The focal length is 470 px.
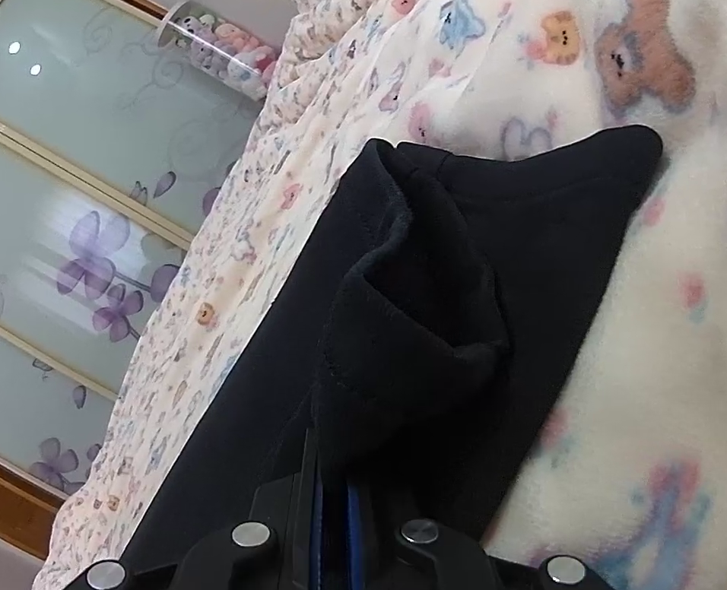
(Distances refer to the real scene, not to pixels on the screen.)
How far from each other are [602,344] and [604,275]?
0.064 ft

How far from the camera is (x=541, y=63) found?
13.3 centimetres

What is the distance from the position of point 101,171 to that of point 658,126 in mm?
2270

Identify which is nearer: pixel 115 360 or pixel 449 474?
pixel 449 474

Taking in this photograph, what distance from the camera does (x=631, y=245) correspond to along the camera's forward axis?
0.09 metres

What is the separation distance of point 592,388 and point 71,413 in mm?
2493

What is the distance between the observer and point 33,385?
74.64 inches

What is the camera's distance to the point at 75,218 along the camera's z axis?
1.88 meters

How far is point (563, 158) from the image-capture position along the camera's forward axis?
11.4 centimetres

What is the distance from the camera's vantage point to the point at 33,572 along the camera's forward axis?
7.680 ft

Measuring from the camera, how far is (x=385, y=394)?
9.5 centimetres

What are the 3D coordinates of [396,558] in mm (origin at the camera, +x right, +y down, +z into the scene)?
(6, 46, 73)

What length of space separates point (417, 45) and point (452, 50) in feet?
0.22

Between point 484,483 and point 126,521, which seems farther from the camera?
point 126,521

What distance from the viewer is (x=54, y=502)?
1963 mm

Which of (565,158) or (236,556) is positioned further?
(565,158)

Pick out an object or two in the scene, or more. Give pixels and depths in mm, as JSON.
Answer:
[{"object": "wardrobe", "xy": [30, 193], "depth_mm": 1773}, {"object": "pants", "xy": [487, 300], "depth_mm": 117}]

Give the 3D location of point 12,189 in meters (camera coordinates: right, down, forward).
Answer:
(-1.651, -0.533, 1.737)
